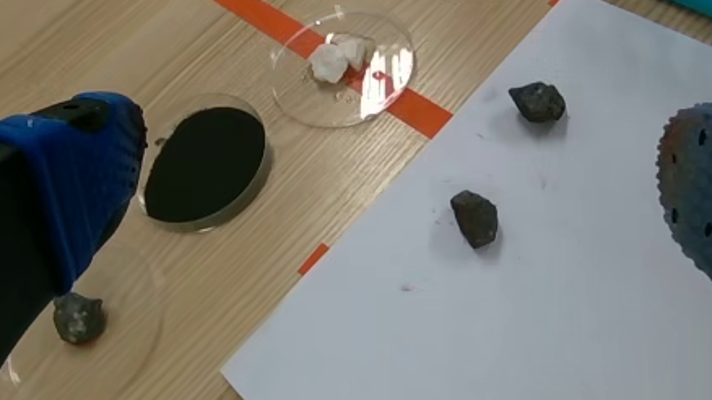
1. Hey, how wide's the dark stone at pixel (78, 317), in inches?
I'd put it at 1.0 in.
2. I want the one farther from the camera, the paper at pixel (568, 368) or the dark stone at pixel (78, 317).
That would be the dark stone.
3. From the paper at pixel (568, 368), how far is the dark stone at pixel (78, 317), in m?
Straight line: 0.237 m.
